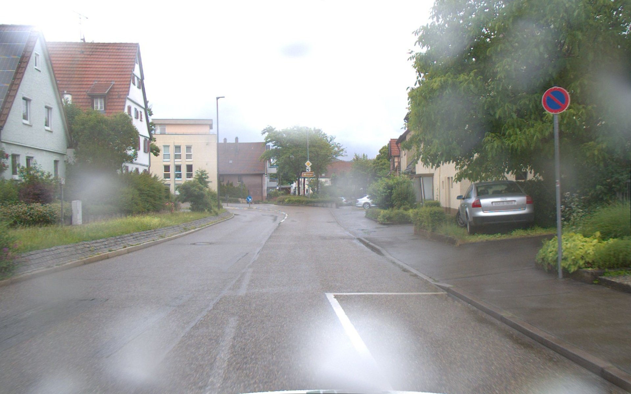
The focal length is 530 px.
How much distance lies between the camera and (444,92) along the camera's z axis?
47.7 ft

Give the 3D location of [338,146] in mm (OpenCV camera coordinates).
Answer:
(2012, -5219, 61742)

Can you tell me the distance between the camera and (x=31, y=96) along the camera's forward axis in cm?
2360

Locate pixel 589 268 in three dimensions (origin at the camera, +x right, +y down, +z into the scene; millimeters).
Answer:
(4216, 1111, 8333)

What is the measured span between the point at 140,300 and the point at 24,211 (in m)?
14.9

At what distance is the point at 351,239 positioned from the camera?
1895 centimetres

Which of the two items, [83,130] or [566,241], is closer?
[566,241]

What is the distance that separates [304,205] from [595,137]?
1834 inches

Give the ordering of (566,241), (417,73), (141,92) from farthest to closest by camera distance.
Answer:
1. (141,92)
2. (417,73)
3. (566,241)

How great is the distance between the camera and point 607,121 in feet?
43.4

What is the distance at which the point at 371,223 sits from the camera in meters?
26.7

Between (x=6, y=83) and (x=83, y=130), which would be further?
(x=83, y=130)

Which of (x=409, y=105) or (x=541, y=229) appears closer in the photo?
(x=541, y=229)

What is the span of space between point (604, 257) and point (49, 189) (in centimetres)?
2027

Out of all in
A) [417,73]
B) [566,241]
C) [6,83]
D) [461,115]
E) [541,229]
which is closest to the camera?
[566,241]

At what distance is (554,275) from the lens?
8.91 m

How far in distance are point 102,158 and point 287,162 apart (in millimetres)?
41495

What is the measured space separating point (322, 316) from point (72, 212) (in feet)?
60.9

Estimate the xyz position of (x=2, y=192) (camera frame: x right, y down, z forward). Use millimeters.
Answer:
(-12070, -50, 20123)

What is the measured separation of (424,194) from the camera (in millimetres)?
33727

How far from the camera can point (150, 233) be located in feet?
55.9

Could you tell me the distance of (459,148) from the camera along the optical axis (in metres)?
18.1

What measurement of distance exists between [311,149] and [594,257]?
52.5 m
